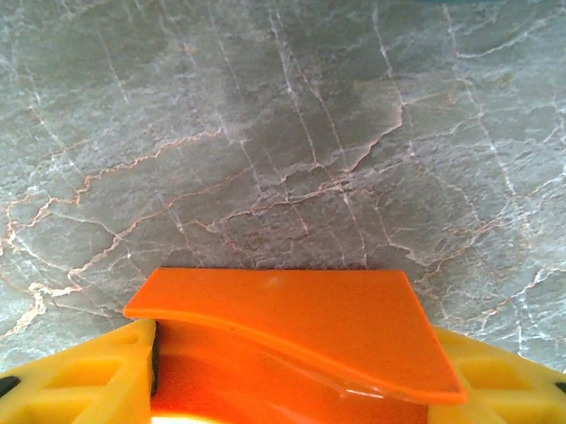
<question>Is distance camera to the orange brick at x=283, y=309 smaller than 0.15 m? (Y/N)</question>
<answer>Y</answer>
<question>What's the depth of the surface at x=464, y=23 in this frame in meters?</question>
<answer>about 0.073 m</answer>
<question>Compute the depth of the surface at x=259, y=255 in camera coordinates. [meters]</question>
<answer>about 0.091 m</answer>
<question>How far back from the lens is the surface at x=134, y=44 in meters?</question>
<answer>about 0.075 m</answer>
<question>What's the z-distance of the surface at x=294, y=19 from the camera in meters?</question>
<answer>about 0.073 m</answer>
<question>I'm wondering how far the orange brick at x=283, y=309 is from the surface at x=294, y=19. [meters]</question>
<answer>about 0.063 m</answer>
